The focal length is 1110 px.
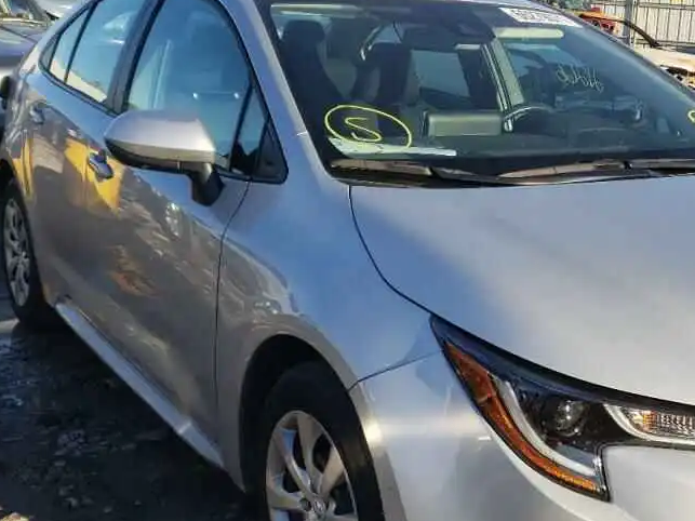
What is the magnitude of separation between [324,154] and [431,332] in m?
0.78

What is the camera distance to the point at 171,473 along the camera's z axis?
149 inches

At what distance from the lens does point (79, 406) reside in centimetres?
435

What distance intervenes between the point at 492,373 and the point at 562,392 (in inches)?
5.9

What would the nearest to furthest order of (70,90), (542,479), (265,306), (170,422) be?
(542,479), (265,306), (170,422), (70,90)

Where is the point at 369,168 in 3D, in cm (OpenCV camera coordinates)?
(6, -23, 286)

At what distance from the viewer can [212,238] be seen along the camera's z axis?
307cm

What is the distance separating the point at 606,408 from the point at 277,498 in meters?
1.07

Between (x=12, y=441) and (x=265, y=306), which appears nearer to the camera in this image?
(x=265, y=306)

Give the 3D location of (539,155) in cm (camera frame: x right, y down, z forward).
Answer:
(54, -30, 311)

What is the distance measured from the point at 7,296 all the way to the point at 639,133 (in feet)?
11.9

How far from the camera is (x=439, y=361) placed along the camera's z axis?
224cm

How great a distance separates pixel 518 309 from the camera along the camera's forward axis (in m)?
2.23

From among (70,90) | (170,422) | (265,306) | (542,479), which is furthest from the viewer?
(70,90)

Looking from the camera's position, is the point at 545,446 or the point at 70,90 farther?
the point at 70,90

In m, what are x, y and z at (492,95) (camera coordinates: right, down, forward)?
(0.45, -0.51, 3.42)

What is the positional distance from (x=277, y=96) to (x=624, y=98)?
3.90ft

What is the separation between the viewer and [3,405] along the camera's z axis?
436 cm

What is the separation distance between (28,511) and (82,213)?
1093 mm

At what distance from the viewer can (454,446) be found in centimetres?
216

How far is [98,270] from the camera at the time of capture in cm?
397

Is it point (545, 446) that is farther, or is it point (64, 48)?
point (64, 48)

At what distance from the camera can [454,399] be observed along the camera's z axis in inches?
86.0
